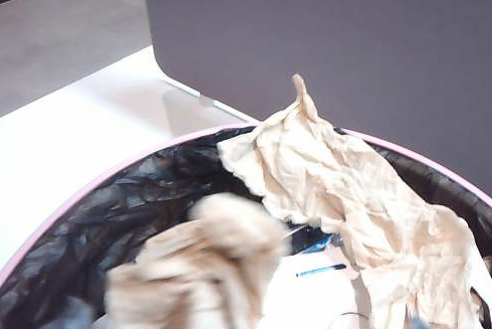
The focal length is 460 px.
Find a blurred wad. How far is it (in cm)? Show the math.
Pixel: (200, 290)
Edge pixels: (105, 288), (267, 288)
Apparent size = 267 - 105 = 162 px
Physical size: about 5.6 cm
Depth = focal length * physical size / apparent size = 460 * 5.6 / 162 = 15.9 cm
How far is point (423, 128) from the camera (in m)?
0.505
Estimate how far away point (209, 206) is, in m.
0.167
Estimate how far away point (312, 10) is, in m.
0.504
